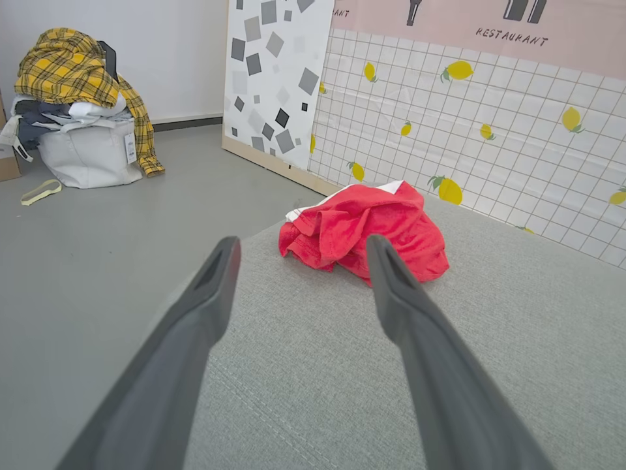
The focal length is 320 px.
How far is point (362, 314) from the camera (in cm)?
31.1
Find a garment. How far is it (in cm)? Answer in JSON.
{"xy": [327, 229], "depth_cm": 32.0}
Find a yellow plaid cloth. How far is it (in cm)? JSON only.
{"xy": [64, 77], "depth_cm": 99.7}
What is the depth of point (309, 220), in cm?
34.1
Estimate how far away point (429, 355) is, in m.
0.066
